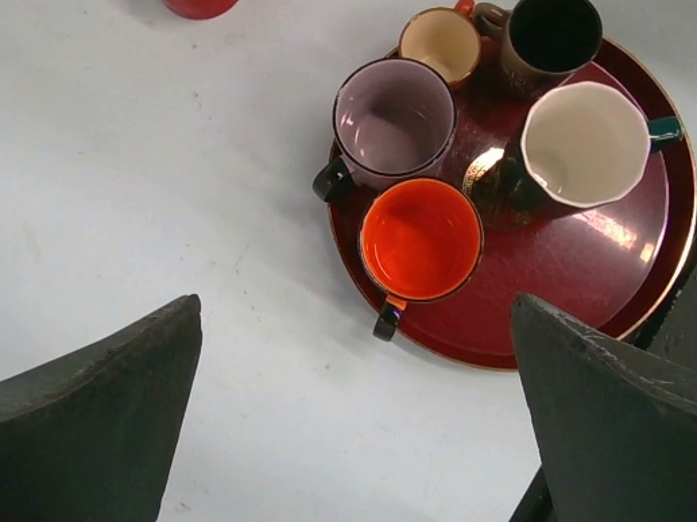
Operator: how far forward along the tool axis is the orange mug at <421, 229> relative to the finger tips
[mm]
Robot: 214 mm in the pointing direction.
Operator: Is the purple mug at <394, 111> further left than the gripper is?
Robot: no
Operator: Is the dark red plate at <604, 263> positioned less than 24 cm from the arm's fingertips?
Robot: no
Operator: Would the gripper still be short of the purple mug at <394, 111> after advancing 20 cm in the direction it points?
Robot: yes
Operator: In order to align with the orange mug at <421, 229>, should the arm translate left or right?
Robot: Right.
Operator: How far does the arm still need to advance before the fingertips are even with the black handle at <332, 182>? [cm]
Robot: About 20.2 cm along the axis.
